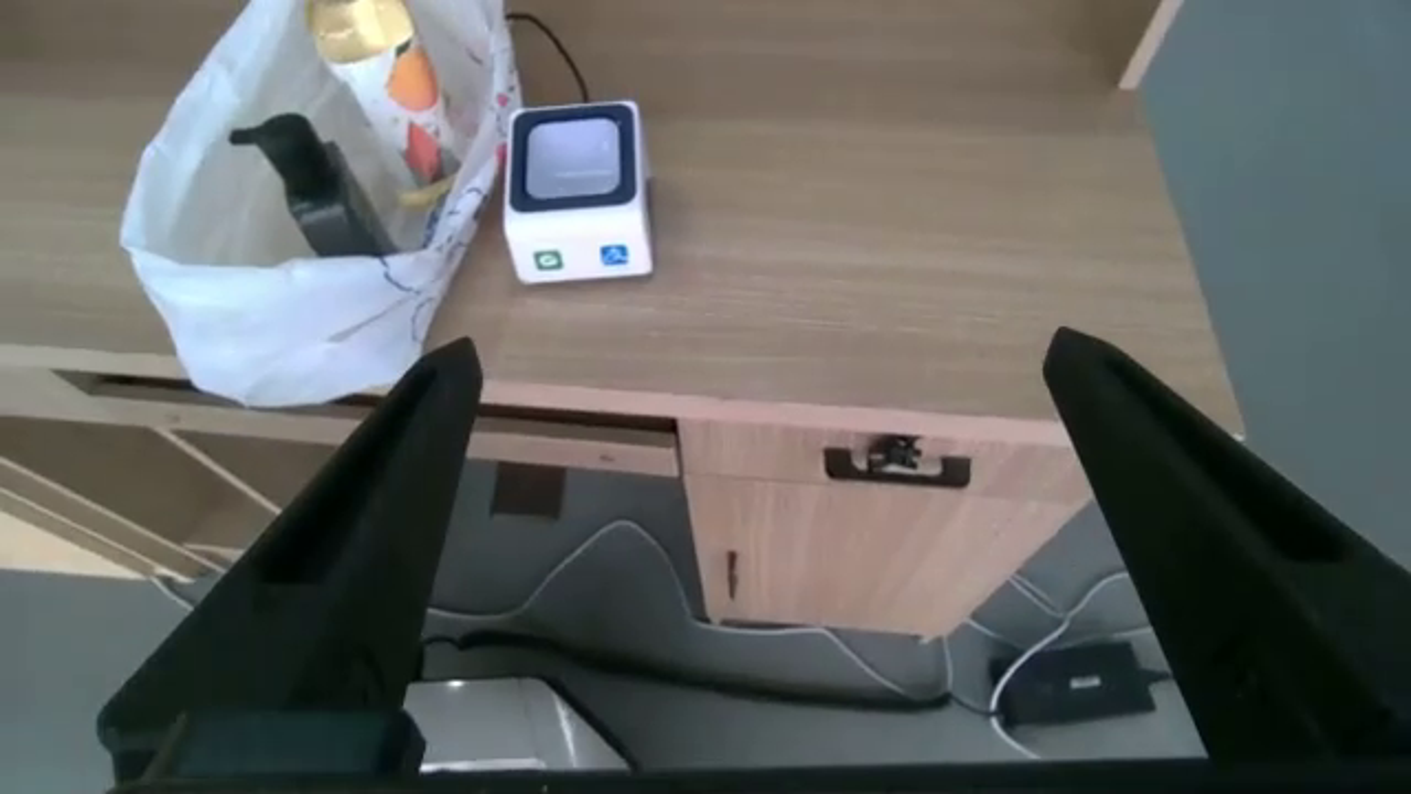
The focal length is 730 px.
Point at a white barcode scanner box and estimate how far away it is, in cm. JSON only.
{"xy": [576, 164], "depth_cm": 49.9}
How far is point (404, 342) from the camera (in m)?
0.47
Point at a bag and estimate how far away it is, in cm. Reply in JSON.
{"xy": [296, 327], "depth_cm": 42.7}
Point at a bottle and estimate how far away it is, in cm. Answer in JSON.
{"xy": [331, 208], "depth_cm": 44.3}
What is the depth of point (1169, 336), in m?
0.48
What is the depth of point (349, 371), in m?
0.45
